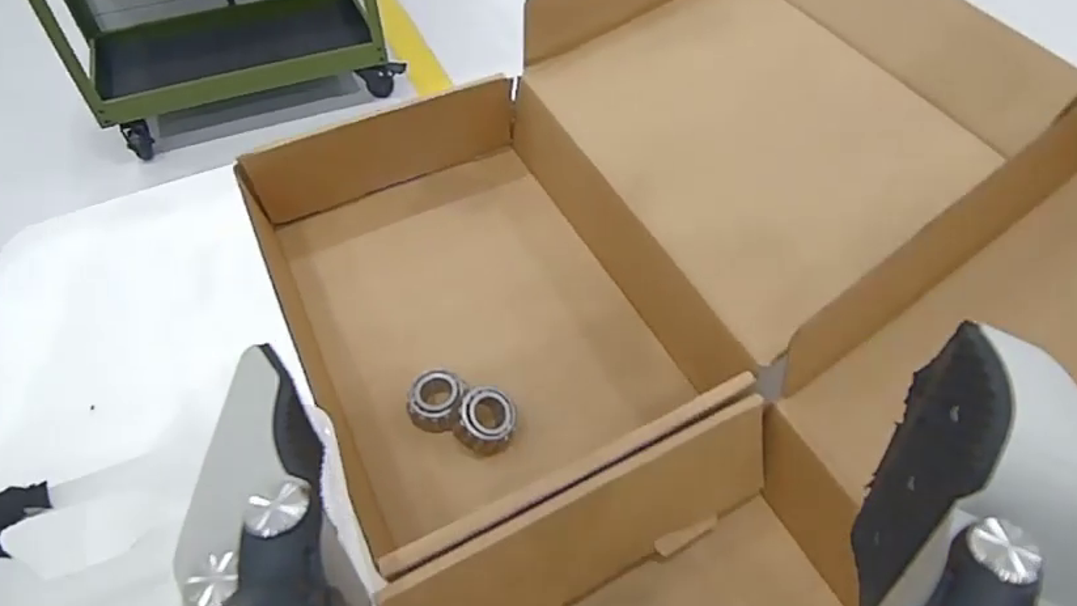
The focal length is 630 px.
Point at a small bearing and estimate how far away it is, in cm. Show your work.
Pixel: (488, 411)
Endpoints: (481, 455), (490, 386)
Size in the image = √((490 − 481)² + (455 − 386)²) = 70 px
True size ≈ 3.9 cm
Distance = focal length × true size ÷ size in the image = 630 × 3.9 ÷ 70 = 35.1 cm
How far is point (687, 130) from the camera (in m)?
0.419
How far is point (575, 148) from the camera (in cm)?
43.0
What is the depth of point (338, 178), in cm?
46.1
